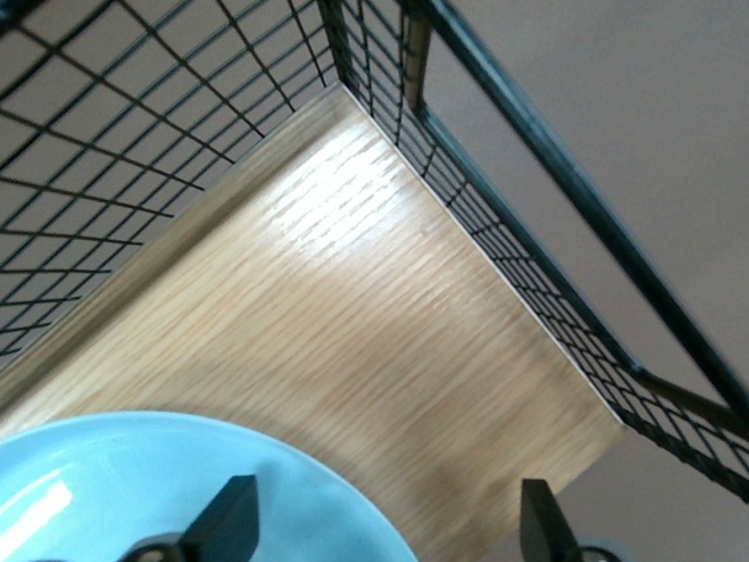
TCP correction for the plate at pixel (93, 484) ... Left: 8.8cm, up: 1.0cm
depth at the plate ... 15.0cm
